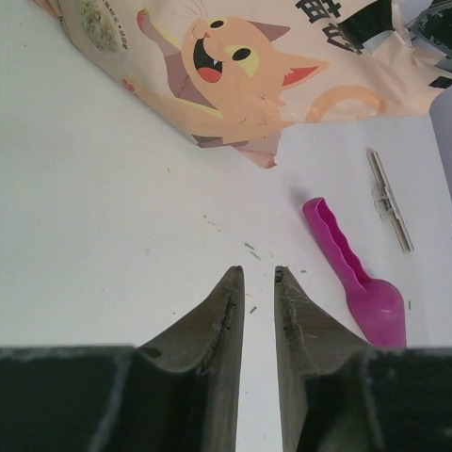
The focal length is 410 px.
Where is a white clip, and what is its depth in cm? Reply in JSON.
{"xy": [386, 207], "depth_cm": 55.7}
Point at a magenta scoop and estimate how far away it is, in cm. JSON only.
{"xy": [376, 301], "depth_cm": 43.6}
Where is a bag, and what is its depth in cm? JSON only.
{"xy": [245, 68], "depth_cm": 27.1}
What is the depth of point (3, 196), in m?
0.255
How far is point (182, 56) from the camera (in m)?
0.270
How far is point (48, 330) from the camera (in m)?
0.252
